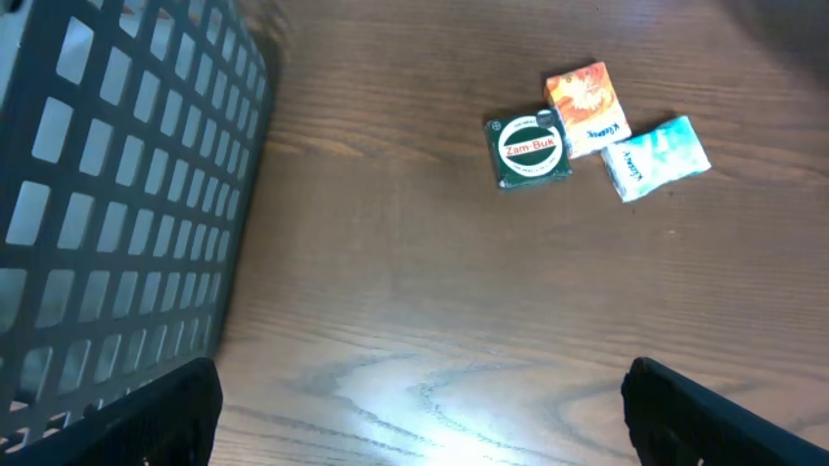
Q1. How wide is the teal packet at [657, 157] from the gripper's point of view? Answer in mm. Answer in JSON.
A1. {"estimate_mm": 44}

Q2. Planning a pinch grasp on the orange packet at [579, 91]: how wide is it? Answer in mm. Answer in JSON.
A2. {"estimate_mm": 49}

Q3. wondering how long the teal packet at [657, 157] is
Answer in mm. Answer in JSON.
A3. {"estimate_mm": 76}

